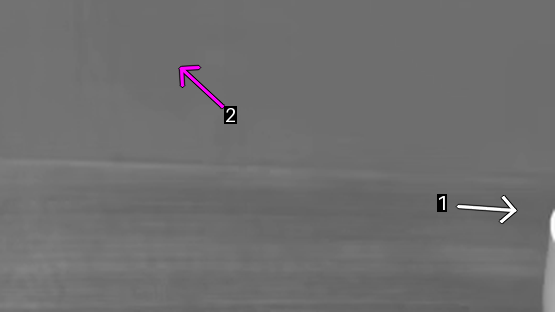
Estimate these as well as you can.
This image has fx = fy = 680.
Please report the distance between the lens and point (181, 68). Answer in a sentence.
The picture puts point (181, 68) at a depth of 58.6 cm.
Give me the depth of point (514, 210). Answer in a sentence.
Measured from the camera, point (514, 210) is 59.6 cm away.
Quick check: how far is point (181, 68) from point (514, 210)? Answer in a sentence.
From point (181, 68) to point (514, 210) it is 30.6 cm.
